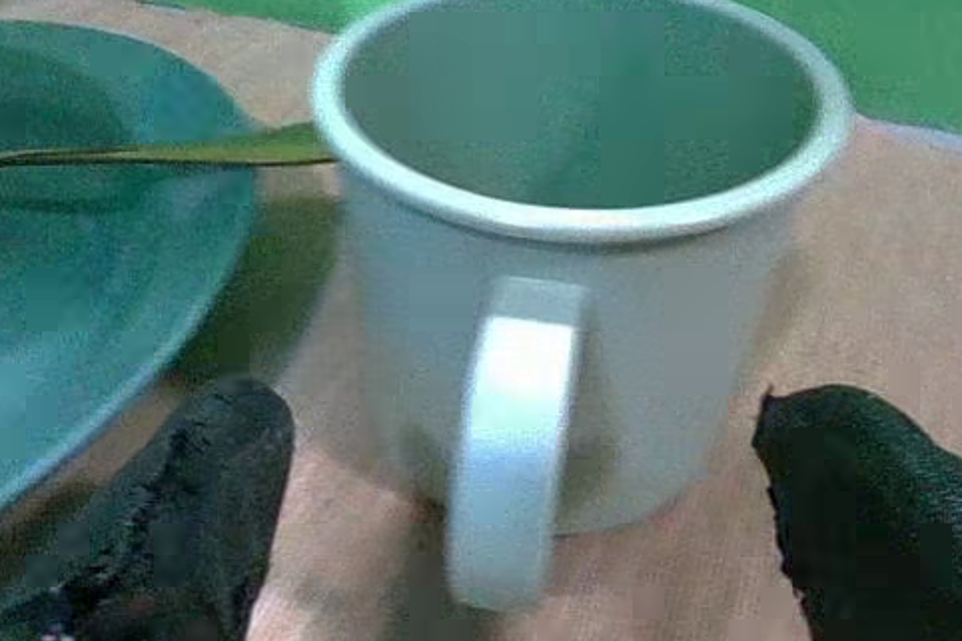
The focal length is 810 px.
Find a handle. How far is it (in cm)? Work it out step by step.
Location: (519, 384)
Endpoints: (488, 608), (535, 280)
Span in the image = sqrt((535 - 488)^2 + (608 - 280)^2) = 331 px
Actual span ≈ 4.3 cm
Distance = focal length * actual span / span in the image = 810 * 4.3 / 331 = 10.5 cm
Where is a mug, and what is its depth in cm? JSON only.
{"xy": [577, 154], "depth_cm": 17.0}
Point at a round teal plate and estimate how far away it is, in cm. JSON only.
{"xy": [22, 314], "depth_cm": 19.1}
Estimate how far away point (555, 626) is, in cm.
13.6
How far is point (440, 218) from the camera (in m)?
0.11
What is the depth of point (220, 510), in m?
0.08
